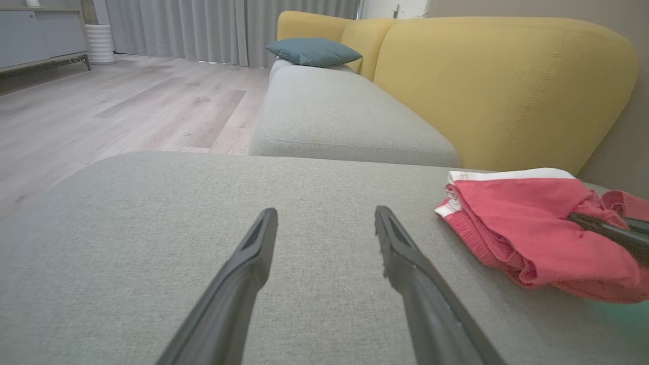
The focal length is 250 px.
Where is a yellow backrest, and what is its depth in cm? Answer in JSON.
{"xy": [519, 82], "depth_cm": 55.1}
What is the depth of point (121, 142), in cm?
113.8
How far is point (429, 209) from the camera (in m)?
0.316
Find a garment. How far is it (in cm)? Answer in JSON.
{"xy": [505, 209], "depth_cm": 24.4}
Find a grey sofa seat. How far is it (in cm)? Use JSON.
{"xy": [118, 246], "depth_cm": 22.0}
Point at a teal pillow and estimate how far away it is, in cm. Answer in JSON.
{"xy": [318, 52], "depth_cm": 149.9}
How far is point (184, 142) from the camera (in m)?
1.207
